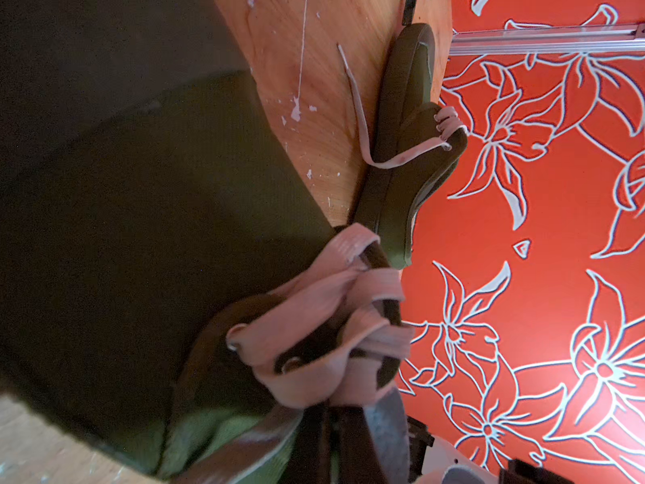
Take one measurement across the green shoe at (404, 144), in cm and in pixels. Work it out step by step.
True size ≈ 8.6 cm
Edges: (375, 138), (459, 157)
Size in the image = √((459 − 375)² + (157 − 138)²) = 86 px
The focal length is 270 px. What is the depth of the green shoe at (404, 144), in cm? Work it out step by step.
Depth = focal length × true size ÷ size in the image = 270 × 8.6 ÷ 86 = 27.0 cm
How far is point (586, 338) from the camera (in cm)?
59.7
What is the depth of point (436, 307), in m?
0.73
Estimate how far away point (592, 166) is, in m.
0.59
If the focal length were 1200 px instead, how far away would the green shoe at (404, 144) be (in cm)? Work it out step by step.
Depth = focal length × true size ÷ size in the image = 1200 × 8.6 ÷ 86 = 120.0 cm
